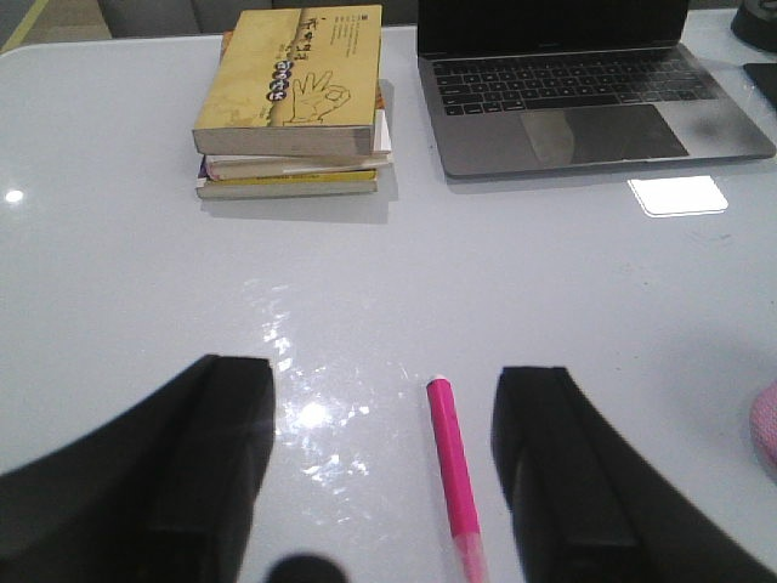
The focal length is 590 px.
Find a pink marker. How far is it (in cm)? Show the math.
Position in the image: (453, 469)
Opposite edges: (442, 483), (470, 477)
Span in pixels = √((470 - 442)² + (483 - 477)²) = 29 px
Real span ≈ 1.6 cm
Depth = focal length · real span / span in pixels = 590 · 1.6 / 29 = 32.6 cm
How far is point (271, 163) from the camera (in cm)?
49.7
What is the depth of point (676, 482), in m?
0.343
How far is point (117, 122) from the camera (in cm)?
59.2
